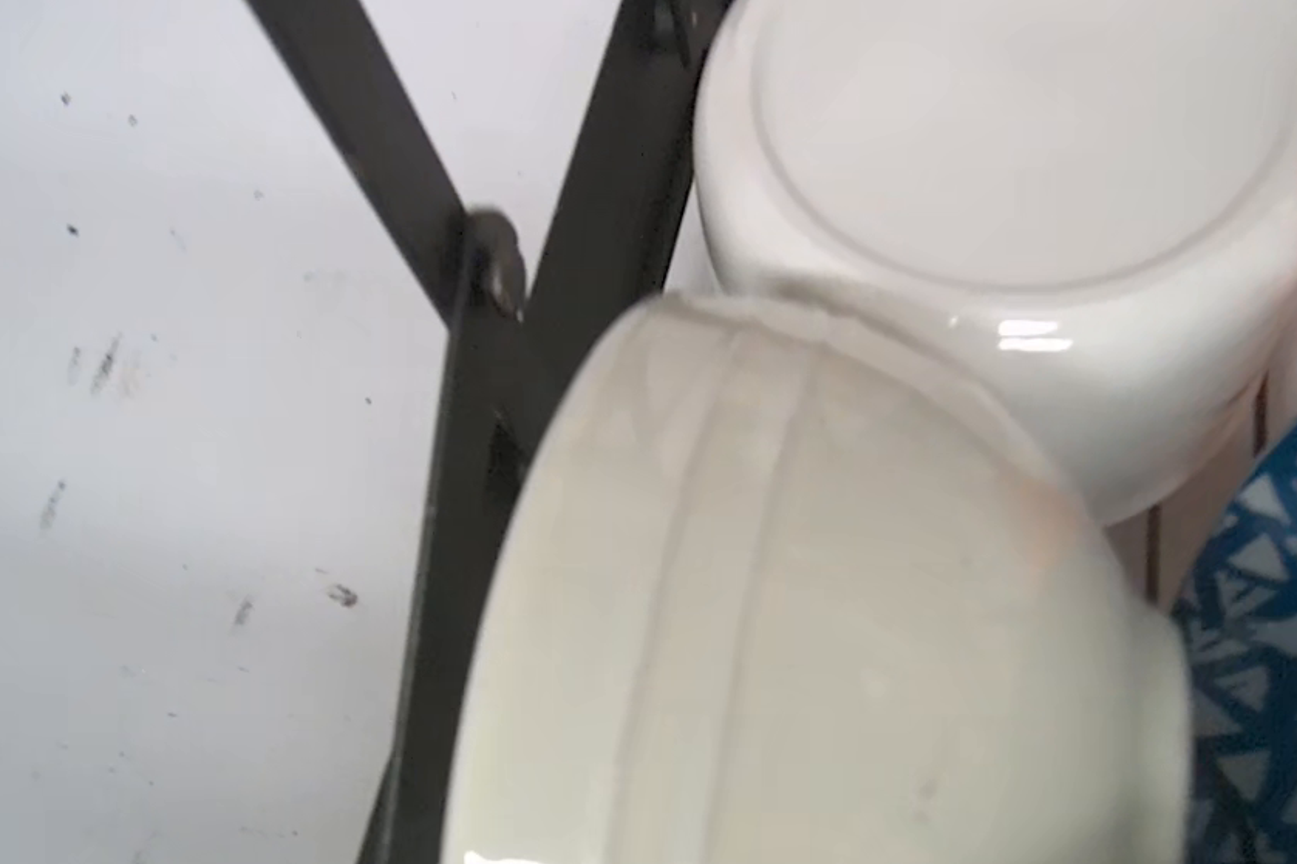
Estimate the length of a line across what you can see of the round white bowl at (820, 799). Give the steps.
Actual size ~ 7.0 cm
Edge pixels: (455, 757), (1180, 858)
Apparent size = sqrt((1180 - 455)**2 + (858 - 757)**2) = 732 px
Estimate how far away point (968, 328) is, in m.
0.15
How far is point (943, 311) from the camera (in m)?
0.15
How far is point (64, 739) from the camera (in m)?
0.23
